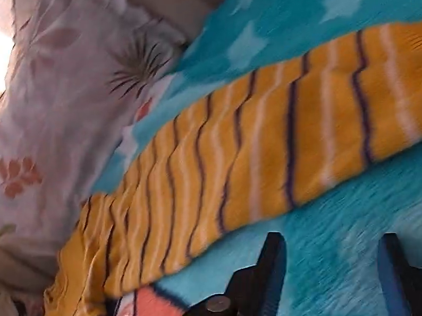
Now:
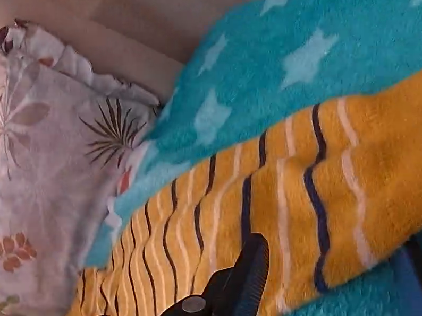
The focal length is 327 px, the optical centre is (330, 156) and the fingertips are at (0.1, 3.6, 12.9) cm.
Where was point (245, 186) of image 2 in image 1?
[292, 87]
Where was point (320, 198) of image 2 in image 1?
[364, 95]
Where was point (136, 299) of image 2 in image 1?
[150, 213]
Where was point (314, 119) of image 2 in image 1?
[358, 40]
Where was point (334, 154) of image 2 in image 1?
[377, 64]
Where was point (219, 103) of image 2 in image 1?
[256, 35]
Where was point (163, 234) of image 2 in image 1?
[196, 139]
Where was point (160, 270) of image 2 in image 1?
[186, 176]
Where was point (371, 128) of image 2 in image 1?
[411, 45]
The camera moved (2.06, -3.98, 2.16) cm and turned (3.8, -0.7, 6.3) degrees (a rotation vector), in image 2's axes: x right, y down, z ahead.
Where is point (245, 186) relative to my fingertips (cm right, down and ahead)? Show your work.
Match in image 1: (292, 87)
Lens distortion: small
With the camera's turn undone = (292, 87) rotated by (-3.8, 0.7, -6.3) degrees = (290, 114)
Disparity in y = 114 - 186 = -72 px
Pixels from centre = 114 - 156 = -42 px
Depth = (focal length · move down - pixels from centre · move ahead) / disparity = (327 · (-3.98) - (-42) · 2.16) / (-72) = (-1301.46 - (-90.72)) / (-72) = -1210.74 / (-72) = 16.8 cm
Right of the camera = (x - centre x) · depth / focal length = (245 - 330) · 16.8 / 327 = -4.4 cm
Down from the camera = (y - centre y) · depth / focal length = (186 - 156) · 16.8 / 327 = 1.5 cm
Offset = (right, down, depth) - fingertips = (-4.4, 1.5, 16.8) - (0.1, 3.6, 12.9) = (-4.5, -2.1, 3.9) cm
If I closed now, would that point be between the fingertips? no
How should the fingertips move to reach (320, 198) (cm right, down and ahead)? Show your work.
Match in image 1: (364, 95)
Lens distortion: small
With the camera's turn undone = (364, 95) rotated by (-3.8, 0.7, -6.3) degrees = (362, 114)
Disparity in y = 114 - 198 = -84 px
Pixels from centre = 114 - 156 = -42 px
Depth = (focal length · move down - pixels from centre · move ahead) / disparity = (327 · (-3.98) - (-42) · 2.16) / (-84) = (-1301.46 - (-90.72)) / (-84) = -1210.74 / (-84) = 14.4 cm
Right of the camera = (x - centre x) · depth / focal length = (320 - 330) · 14.4 / 327 = -0.4 cm
Down from the camera = (y - centre y) · depth / focal length = (198 - 156) · 14.4 / 327 = 1.8 cm
Offset = (right, down, depth) - fingertips = (-0.4, 1.8, 14.4) - (0.1, 3.6, 12.9) = (-0.5, -1.8, 1.5) cm
If I closed now, would that point be between the fingertips? no
